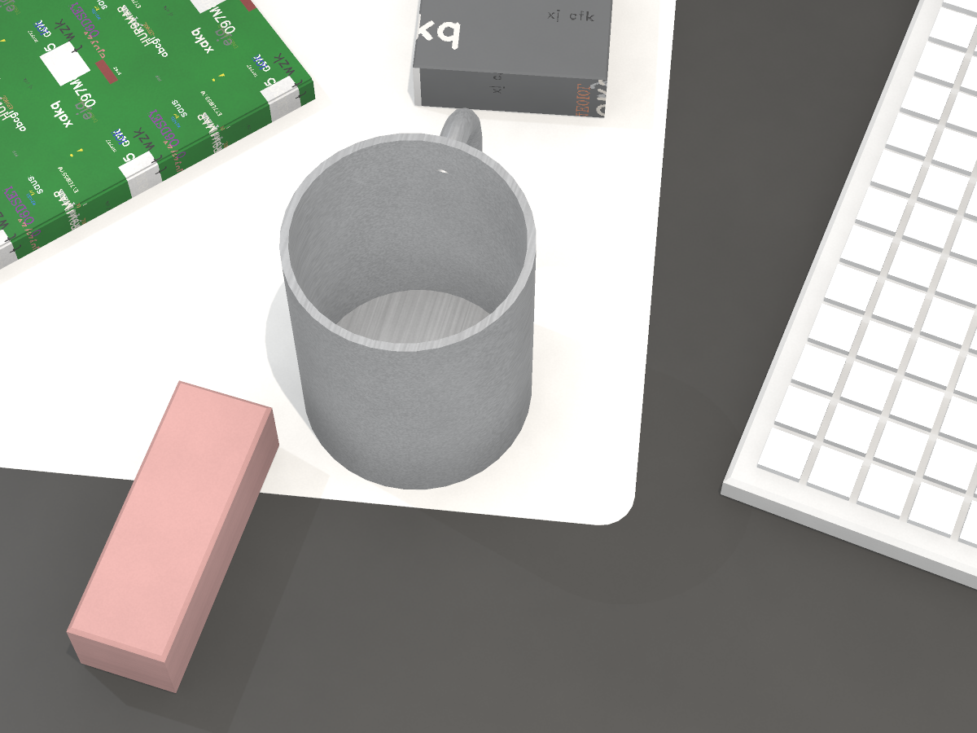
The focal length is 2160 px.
Q1. How far are the block at (x=175, y=537) and the mug at (x=413, y=280) from each other? Round it.
A1. 14 cm

Q2. The mug at (x=413, y=280) is how far from the camera? Round it.
A2. 83 cm

Q3. What is the direct line distance between the spot at pixel (x=361, y=400) and the spot at pixel (x=92, y=225)? Round it.
A3. 17 cm

Q4. Which is the far one, the block at (x=175, y=537) or the spot at pixel (x=479, y=110)?
A4. The spot at pixel (x=479, y=110)

Q5. Depth estimate for the spot at pixel (x=92, y=225), please. Round it.
A5. 85 cm

Q6. camera to the spot at pixel (x=960, y=53) distance pls
Round it.
A6. 87 cm

Q7. What's the range from the camera to the spot at pixel (x=885, y=510)? Round it.
A7. 78 cm

Q8. Say the depth of the spot at pixel (x=59, y=343). Round it.
A8. 83 cm

